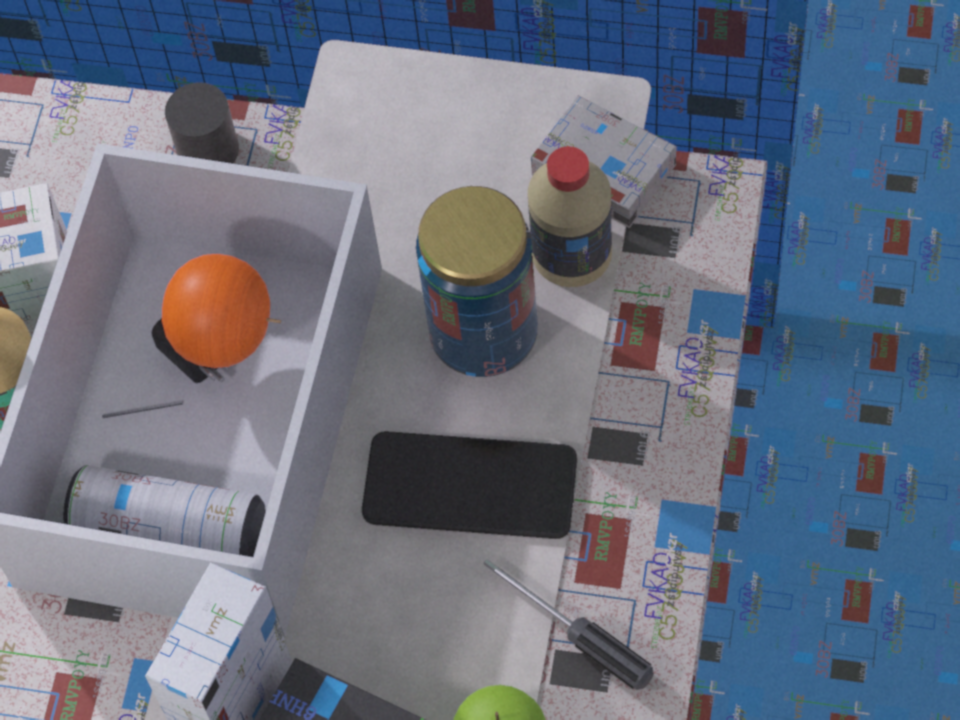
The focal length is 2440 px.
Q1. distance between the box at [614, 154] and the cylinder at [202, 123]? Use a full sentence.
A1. The distance from the box at [614, 154] to the cylinder at [202, 123] is 0.31m.

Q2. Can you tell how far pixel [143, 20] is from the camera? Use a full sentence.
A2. Pixel [143, 20] sits 2.42m from the camera.

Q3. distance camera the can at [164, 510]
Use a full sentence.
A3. From the viewpoint of this photo, the can at [164, 510] is 1.69m away.

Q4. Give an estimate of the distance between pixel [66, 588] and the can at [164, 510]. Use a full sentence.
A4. Measured point to point, pixel [66, 588] and the can at [164, 510] are 0.09m apart.

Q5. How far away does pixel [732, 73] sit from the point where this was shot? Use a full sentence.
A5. The image puts pixel [732, 73] at a depth of 2.33m.

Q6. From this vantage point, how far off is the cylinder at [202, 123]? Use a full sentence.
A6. The camera sees the cylinder at [202, 123] at a depth of 1.84m.

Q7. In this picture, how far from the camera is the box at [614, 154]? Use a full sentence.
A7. The camera sees the box at [614, 154] at a depth of 1.84m.

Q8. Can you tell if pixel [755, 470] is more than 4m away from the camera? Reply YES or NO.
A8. NO

